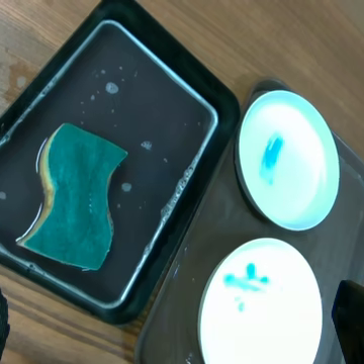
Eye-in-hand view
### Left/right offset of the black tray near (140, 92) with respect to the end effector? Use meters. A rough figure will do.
From here, 0.03 m to the left.

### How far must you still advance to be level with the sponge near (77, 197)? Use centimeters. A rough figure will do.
Around 17 cm to go.

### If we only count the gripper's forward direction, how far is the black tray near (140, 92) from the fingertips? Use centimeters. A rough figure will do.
Approx. 28 cm.

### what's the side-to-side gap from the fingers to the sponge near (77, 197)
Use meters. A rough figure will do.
Approximately 0.08 m to the left.

